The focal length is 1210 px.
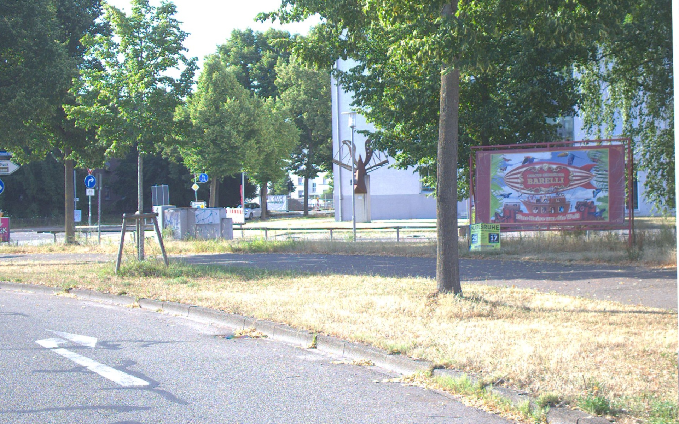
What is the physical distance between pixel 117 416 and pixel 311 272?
16.4 m

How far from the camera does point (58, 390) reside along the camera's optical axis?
10089 mm

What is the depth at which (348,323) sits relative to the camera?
46.3ft

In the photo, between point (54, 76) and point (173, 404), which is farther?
point (54, 76)

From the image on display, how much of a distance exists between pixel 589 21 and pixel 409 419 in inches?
249

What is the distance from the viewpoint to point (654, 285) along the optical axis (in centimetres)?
1872

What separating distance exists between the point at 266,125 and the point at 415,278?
58053 millimetres

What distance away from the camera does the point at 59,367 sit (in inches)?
456

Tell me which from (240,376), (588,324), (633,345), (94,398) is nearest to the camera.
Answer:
(94,398)

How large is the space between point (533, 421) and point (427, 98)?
19.9 metres

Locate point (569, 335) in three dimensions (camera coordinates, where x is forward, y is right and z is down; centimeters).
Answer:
(1286, 247, 135)

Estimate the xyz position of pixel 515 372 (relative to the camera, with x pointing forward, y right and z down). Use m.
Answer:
(9.74, 1.43, 1.32)

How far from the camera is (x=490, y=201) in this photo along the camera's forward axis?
27.2 metres

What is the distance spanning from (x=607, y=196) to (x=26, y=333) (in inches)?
587

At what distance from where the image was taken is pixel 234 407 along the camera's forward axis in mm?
9110

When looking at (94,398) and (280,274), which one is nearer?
(94,398)

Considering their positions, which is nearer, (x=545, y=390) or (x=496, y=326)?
(x=545, y=390)

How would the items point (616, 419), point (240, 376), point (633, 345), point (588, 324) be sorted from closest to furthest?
point (616, 419) < point (240, 376) < point (633, 345) < point (588, 324)

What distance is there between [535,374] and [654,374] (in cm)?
99

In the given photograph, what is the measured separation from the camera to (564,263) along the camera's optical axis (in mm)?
23496

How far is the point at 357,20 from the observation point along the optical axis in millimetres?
15830

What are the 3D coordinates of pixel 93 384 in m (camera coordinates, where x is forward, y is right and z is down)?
(10.42, -2.09, 1.51)

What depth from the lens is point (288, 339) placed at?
44.1 ft
